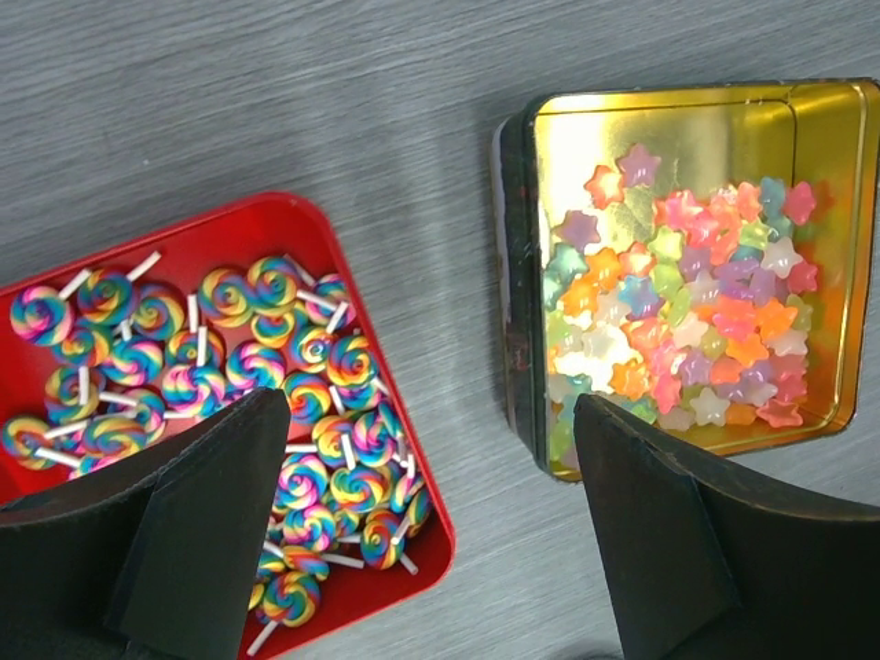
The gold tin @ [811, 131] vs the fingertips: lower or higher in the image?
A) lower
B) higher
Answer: B
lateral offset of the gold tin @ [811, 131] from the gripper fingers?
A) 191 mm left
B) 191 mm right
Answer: B
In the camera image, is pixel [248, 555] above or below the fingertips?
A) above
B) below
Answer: B
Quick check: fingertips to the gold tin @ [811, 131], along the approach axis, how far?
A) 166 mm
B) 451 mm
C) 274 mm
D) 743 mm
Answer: A
